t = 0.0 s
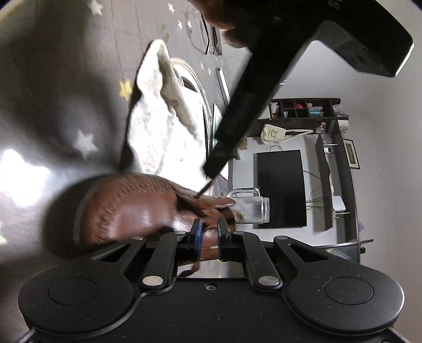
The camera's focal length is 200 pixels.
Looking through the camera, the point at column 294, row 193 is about 2.33 m away.
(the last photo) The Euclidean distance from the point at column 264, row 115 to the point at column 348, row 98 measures 1.37 m.
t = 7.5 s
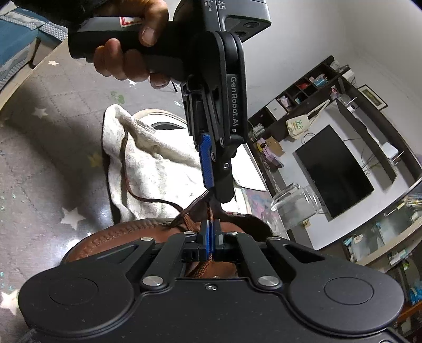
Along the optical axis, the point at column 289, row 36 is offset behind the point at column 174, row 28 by 1.64 m.
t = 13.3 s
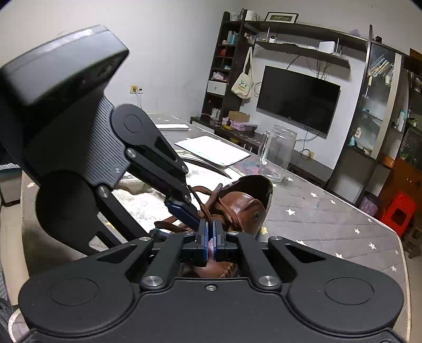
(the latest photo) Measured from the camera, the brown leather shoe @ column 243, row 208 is 0.23 m away.
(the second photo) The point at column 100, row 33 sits 0.11 m from the camera.
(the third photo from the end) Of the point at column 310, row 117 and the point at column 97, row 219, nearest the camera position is the point at column 97, row 219.
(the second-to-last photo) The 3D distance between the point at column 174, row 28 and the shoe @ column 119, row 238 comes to 0.18 m.
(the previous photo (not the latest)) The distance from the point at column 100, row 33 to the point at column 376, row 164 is 2.55 m.
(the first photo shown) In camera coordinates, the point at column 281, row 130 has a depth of 2.56 m.
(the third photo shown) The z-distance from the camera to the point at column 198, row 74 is 2.46 m.
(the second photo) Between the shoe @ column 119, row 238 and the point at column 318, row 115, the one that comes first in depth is the shoe @ column 119, row 238.
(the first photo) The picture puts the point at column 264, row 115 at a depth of 2.54 m.
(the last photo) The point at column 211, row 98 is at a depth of 2.75 m.
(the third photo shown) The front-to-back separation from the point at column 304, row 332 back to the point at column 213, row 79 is 2.57 m.
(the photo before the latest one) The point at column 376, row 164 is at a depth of 1.69 m.
